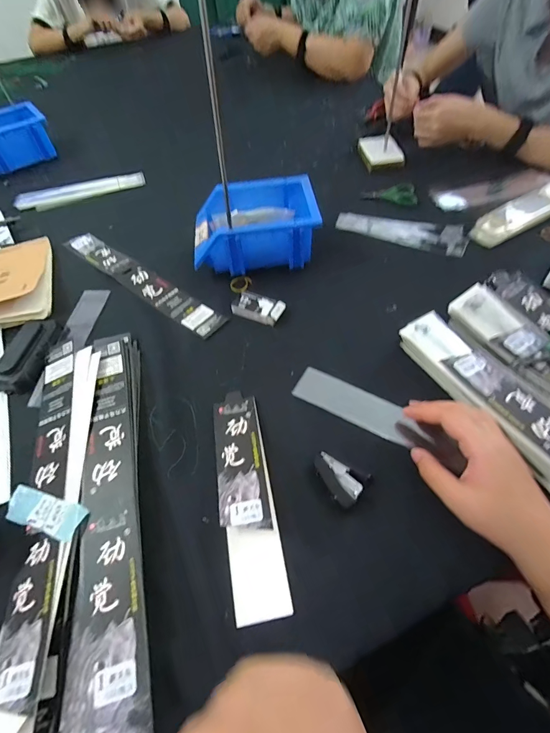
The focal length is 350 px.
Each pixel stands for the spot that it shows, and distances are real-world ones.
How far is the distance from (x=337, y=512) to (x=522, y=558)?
14.8 centimetres

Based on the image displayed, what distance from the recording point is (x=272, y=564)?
30.9 cm

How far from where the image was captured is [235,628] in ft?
0.93

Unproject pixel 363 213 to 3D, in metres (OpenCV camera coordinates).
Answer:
(0.152, -0.263, 0.603)

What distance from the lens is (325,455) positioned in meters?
0.34

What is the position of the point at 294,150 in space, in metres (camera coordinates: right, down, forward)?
(0.041, -0.456, 0.744)

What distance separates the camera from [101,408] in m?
0.39

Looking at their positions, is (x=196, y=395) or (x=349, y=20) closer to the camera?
(x=196, y=395)

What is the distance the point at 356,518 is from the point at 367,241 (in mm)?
415

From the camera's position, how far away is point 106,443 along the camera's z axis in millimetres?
360

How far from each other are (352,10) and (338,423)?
1.09 metres

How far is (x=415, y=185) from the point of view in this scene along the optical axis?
2.084 feet

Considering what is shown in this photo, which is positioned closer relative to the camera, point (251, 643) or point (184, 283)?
point (251, 643)

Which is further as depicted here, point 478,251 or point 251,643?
point 478,251

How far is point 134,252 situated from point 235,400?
0.34m

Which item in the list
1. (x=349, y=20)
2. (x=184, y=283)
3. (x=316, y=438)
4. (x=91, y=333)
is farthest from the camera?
(x=349, y=20)

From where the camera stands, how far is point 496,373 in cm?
37.0

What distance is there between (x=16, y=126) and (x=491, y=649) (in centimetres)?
109.7

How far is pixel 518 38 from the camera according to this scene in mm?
716

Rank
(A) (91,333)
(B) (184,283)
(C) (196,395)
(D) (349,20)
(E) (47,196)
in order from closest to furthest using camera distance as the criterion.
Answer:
(C) (196,395) → (A) (91,333) → (B) (184,283) → (E) (47,196) → (D) (349,20)

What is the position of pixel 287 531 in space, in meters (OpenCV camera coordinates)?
(0.011, 0.150, 0.321)

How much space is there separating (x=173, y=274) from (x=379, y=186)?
1.347 feet

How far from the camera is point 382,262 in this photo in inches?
21.33
